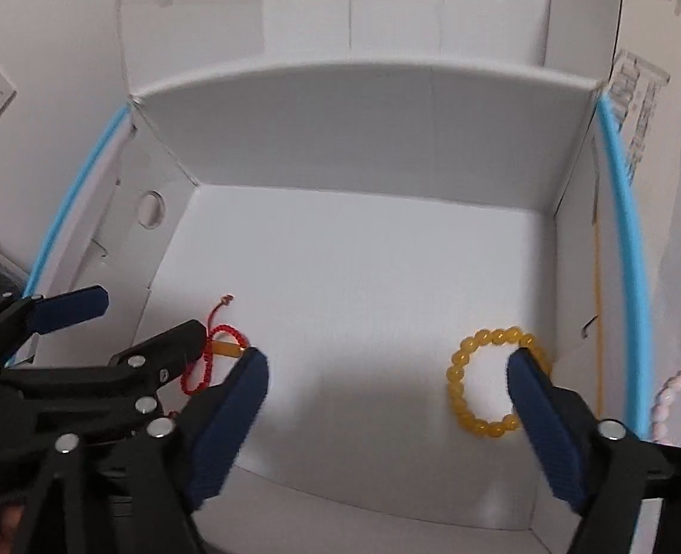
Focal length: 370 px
Q: Between the spot at pixel (445, 420) and the spot at pixel (440, 40), which is at greater depth?
A: the spot at pixel (440, 40)
Q: Between the spot at pixel (382, 90) and the spot at pixel (372, 395), which is at greater depth?
A: the spot at pixel (372, 395)
Q: Between the spot at pixel (446, 74) and the spot at pixel (331, 462), which is at greater depth?
A: the spot at pixel (331, 462)
Q: what depth is the spot at pixel (472, 132) at
A: ~197 mm
Q: Next, the distance between the spot at pixel (445, 420) and the spot at pixel (382, 90).
A: ~198 mm
